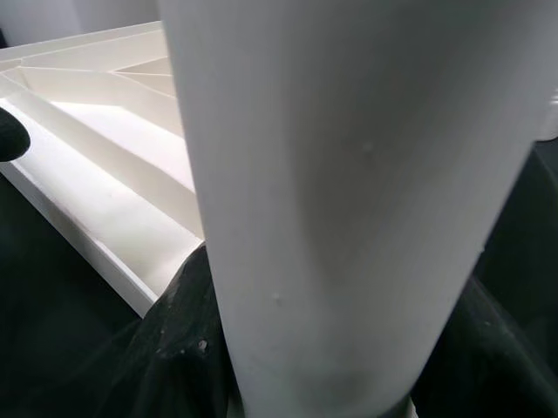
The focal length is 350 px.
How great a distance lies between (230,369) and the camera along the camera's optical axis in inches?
2.42

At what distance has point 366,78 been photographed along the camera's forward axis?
0.045 meters

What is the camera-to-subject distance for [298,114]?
0.157 feet

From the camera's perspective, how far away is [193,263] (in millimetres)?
67

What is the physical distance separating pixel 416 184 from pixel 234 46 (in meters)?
0.032

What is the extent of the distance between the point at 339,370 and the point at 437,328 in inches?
0.70

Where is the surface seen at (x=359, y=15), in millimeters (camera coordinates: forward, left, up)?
(41, -9, 22)

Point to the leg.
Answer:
(349, 192)

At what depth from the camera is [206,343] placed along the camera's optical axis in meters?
0.056

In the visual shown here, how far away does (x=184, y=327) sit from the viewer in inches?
2.26

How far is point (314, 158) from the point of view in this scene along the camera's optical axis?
0.050 metres

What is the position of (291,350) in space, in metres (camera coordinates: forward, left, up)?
(0.056, -0.002, -0.023)

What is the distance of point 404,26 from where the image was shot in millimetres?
41

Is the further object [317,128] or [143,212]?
[143,212]

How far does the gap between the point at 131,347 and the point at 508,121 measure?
0.067 meters

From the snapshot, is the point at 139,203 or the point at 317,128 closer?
the point at 317,128
